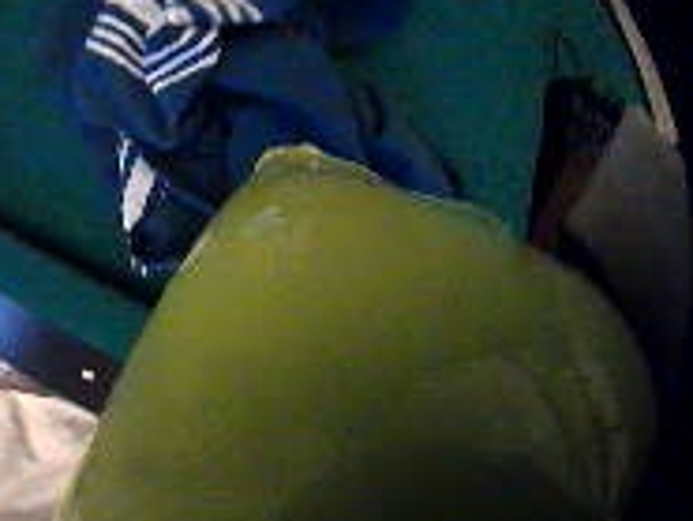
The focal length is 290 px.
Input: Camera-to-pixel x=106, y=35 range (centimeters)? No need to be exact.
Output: 8
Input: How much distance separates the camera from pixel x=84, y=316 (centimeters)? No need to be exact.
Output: 15
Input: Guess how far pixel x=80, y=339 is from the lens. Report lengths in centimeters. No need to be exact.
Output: 15
